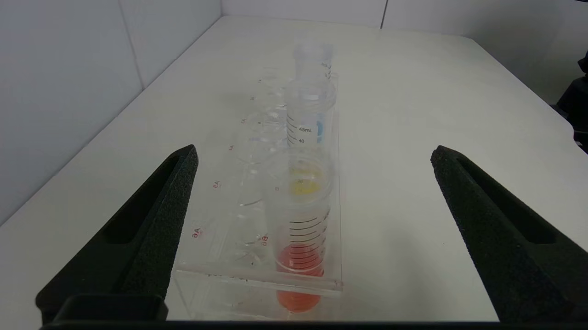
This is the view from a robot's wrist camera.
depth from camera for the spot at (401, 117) 0.393 m.
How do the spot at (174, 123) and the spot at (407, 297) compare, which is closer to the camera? The spot at (407, 297).
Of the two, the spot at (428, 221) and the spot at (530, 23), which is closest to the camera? The spot at (428, 221).
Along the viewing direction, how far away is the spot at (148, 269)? 0.076 m.
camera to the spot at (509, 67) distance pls 0.694 m.
